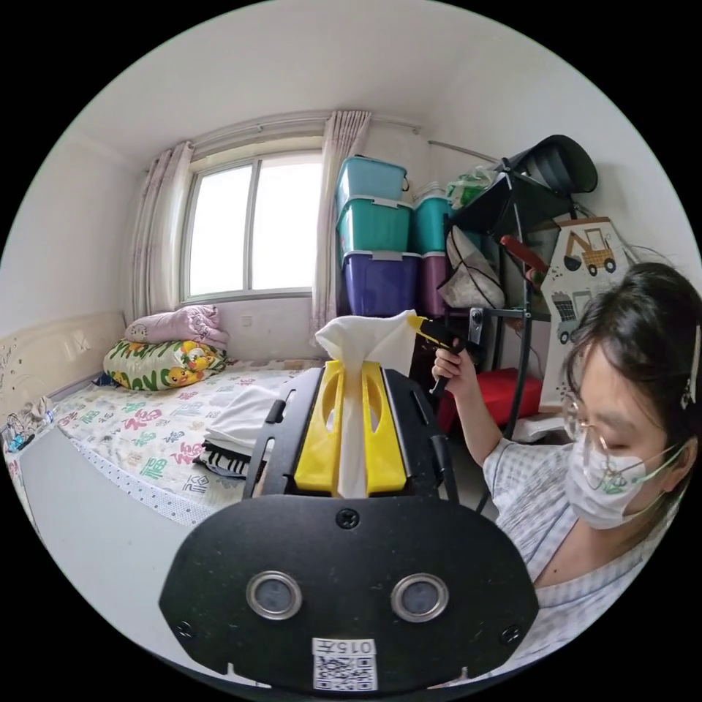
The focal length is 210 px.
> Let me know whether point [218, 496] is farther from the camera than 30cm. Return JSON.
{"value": true}
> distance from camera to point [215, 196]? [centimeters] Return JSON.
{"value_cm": 188}
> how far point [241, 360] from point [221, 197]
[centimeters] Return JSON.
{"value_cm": 223}
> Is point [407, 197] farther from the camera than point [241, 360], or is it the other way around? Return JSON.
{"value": "point [241, 360]"}
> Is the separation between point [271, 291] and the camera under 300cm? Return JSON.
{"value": true}
